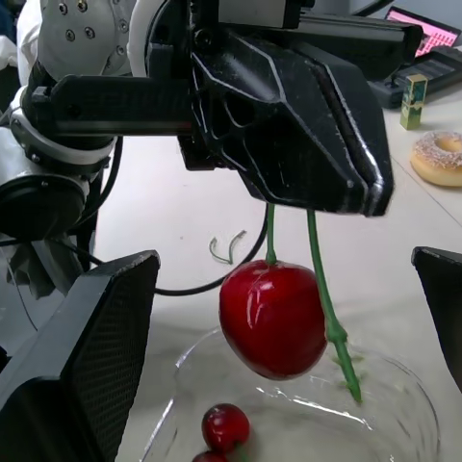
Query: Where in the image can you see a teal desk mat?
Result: Not in the image.
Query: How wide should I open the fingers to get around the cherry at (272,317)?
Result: 0.026 m.
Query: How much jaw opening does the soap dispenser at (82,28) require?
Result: Can't see any soap dispenser.
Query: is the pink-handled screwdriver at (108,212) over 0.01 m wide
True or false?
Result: Pink-handled screwdriver not found.
